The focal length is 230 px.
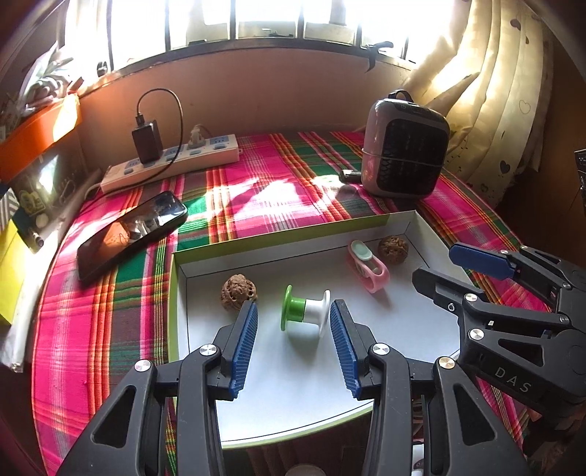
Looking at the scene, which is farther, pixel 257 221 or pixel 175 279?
pixel 257 221

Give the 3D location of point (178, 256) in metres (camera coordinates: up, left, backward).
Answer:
(-0.006, 0.094, -0.169)

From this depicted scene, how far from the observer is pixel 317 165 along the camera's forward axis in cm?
34.2

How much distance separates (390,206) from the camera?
27.6 cm

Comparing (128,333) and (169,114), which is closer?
(128,333)

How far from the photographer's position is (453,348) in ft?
0.485

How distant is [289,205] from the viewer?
264 millimetres

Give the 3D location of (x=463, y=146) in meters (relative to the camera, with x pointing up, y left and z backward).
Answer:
(0.326, -0.540, -0.508)

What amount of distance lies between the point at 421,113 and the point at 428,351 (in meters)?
0.252

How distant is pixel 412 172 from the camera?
0.811 feet

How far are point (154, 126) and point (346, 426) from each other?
1.440 feet

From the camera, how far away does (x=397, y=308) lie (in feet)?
0.582

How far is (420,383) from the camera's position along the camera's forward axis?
61 mm

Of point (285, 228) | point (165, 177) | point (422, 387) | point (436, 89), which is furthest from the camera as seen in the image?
point (436, 89)

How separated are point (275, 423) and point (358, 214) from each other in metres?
0.232

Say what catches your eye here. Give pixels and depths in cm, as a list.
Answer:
- grey heater (403, 147): 22.6 cm
- green-and-white spool (306, 311): 15.0 cm
- pink clip (368, 269): 17.9 cm
- black phone (132, 231): 21.5 cm
- power strip (194, 160): 31.2 cm
- shallow white tray (278, 234): 18.7 cm

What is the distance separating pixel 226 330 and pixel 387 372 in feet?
0.225

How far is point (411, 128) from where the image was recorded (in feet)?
0.686
